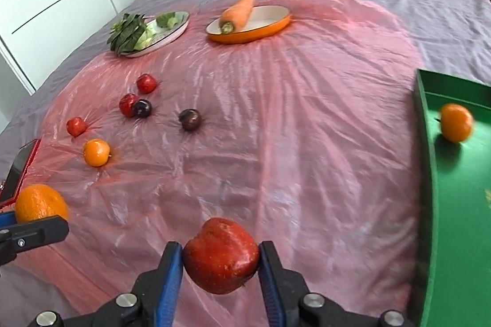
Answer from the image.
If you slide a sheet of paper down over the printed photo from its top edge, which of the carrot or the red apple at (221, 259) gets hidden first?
the carrot
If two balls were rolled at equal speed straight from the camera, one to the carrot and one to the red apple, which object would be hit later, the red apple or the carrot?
the carrot
